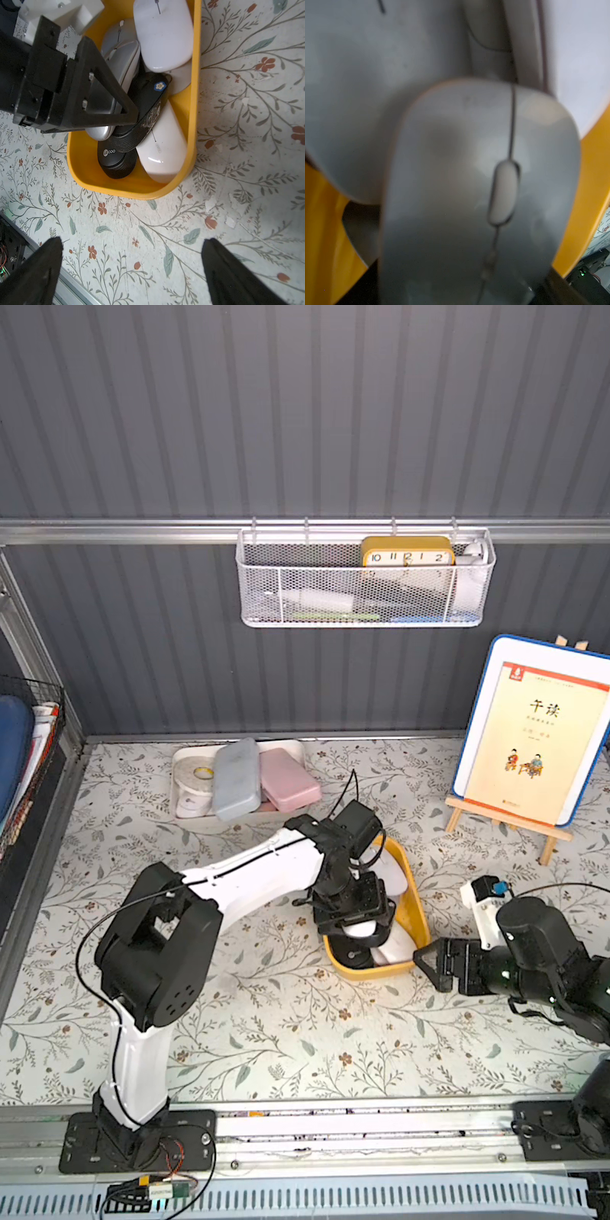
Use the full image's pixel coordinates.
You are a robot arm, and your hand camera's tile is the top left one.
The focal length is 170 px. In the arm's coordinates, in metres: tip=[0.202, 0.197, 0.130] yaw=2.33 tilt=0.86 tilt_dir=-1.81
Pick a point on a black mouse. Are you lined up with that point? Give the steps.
Black mouse: at (116, 156)
Going straight down, the gripper lands at: (191, 218)
Error right in the image ≈ -0.082 m
Error up in the image ≈ 0.070 m
Image right, in the arm's axes = (cos(yaw), sin(yaw)) = (cos(2.33), sin(2.33)) = (-0.688, 0.725)
Image up, in the arm's axes = (-sin(yaw), cos(yaw)) = (-0.725, -0.688)
Move = error right × image right + error up × image up = -0.082 × (-0.688, 0.725) + 0.070 × (-0.725, -0.688) = (0.006, -0.108) m
Goal = tip + move = (0.202, 0.197) + (0.006, -0.108) = (0.208, 0.089) m
Distance to move = √(0.006² + (-0.108)²) = 0.108 m
Lined up (within 0.02 m)? 0.108 ≥ 0.02, so no
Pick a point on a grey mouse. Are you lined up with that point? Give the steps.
Grey mouse: at (130, 62)
Going straight down, the gripper lands at: (191, 218)
Error right in the image ≈ -0.034 m
Error up in the image ≈ 0.153 m
Image right, in the arm's axes = (cos(yaw), sin(yaw)) = (cos(2.33), sin(2.33)) = (-0.688, 0.725)
Image up, in the arm's axes = (-sin(yaw), cos(yaw)) = (-0.725, -0.688)
Move = error right × image right + error up × image up = -0.034 × (-0.688, 0.725) + 0.153 × (-0.725, -0.688) = (-0.088, -0.130) m
Goal = tip + move = (0.202, 0.197) + (-0.088, -0.130) = (0.114, 0.067) m
Distance to move = √((-0.088)² + (-0.130)²) = 0.157 m
Lined up (within 0.02 m)? 0.157 ≥ 0.02, so no
